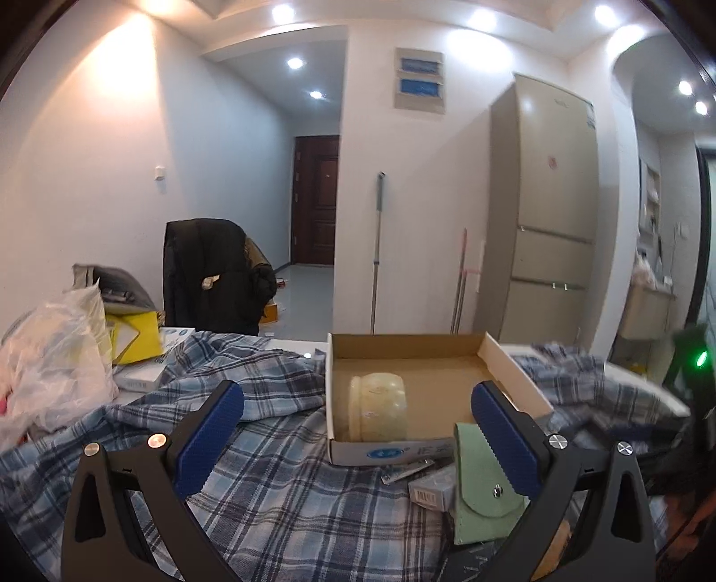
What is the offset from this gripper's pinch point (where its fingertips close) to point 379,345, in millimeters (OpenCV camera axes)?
(30, 25, 247)

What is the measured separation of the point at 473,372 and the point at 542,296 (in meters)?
1.11

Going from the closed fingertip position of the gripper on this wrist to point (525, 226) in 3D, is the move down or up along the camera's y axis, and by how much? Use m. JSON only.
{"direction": "up", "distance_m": 0.387}

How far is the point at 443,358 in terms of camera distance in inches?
15.42

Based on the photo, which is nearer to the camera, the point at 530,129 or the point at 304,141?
the point at 530,129

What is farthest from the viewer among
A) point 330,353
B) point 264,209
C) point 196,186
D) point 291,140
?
point 291,140

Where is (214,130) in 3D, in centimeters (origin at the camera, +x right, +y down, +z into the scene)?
(-130.1, -156.3, 188.8)

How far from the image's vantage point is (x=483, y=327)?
1.51 metres

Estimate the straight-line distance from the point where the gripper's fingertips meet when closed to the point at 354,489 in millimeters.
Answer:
134

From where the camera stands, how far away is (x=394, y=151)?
147.7 cm

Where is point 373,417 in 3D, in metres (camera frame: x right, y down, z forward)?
(0.012, 0.091, 0.205)

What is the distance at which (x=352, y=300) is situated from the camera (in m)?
1.78

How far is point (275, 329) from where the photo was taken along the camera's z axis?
2136mm

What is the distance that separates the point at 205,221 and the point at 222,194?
1295 millimetres

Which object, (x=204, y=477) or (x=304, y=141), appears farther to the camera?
(x=304, y=141)

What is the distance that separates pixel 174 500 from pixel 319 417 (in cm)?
24.8

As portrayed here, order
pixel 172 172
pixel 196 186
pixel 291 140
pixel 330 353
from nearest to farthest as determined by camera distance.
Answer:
1. pixel 330 353
2. pixel 172 172
3. pixel 196 186
4. pixel 291 140

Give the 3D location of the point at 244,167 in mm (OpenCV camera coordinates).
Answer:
(-1244, -1483, 2580)

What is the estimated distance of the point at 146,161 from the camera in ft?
4.05

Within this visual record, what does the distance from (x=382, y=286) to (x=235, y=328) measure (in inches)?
36.20

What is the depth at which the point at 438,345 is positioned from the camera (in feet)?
1.27

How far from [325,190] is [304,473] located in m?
4.30

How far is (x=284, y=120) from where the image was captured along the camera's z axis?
10.906 ft

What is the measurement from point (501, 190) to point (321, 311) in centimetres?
186.9

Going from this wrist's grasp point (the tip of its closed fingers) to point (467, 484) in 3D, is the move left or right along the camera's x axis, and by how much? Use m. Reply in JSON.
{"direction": "right", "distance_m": 0.076}

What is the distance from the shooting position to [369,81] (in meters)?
1.33

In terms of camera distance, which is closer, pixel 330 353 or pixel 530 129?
pixel 330 353
